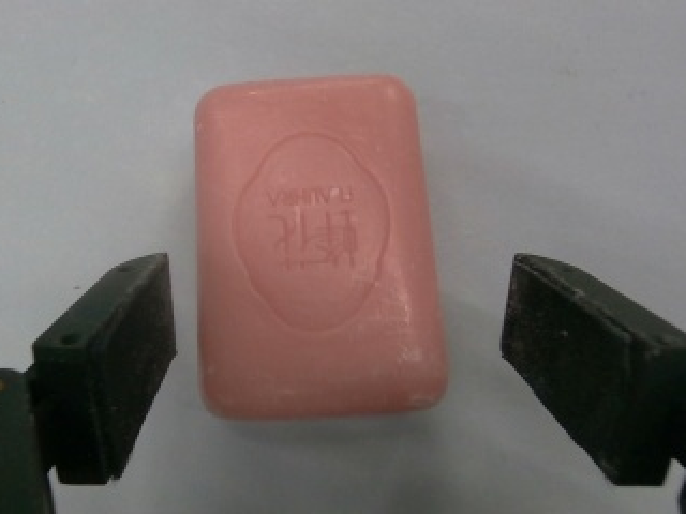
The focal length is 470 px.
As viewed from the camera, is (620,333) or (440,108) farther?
(440,108)

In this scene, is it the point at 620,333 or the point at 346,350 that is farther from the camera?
the point at 346,350

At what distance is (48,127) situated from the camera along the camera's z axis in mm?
131

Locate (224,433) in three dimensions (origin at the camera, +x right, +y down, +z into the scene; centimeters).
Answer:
(-3.0, 4.5, 11.5)

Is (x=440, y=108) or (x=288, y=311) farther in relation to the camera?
(x=440, y=108)

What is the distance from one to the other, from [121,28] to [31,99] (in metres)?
0.035

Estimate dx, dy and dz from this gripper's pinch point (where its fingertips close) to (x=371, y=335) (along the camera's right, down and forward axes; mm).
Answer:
(7, 9, -19)

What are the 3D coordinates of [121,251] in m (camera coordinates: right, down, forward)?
(-0.062, -0.001, 0.124)

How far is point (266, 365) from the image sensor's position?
92 millimetres

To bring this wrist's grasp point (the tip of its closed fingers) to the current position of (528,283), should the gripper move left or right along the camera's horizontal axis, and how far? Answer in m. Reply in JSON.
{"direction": "right", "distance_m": 0.035}

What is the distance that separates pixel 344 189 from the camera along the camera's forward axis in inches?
3.89

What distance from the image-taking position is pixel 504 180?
0.427ft

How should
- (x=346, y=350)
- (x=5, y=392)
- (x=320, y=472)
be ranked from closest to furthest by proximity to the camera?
1. (x=5, y=392)
2. (x=346, y=350)
3. (x=320, y=472)

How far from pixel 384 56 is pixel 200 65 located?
55 millimetres

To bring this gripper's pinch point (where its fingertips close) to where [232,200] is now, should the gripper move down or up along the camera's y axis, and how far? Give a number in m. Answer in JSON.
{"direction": "up", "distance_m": 0.019}

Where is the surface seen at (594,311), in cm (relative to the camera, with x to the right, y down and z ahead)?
(3.7, 0.8, 7.3)

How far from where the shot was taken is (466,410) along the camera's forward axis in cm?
11.8

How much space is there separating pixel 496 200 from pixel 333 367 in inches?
2.65

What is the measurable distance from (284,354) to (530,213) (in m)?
0.078

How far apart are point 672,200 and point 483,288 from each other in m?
0.055

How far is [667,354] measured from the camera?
0.213ft

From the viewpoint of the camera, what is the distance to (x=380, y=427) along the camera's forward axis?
0.384 ft

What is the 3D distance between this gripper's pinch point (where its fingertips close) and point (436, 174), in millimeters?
43

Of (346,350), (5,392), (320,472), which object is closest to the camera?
(5,392)

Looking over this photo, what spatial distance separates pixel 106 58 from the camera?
0.136 metres

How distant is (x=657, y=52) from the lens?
138 millimetres

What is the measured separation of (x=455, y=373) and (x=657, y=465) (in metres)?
0.052
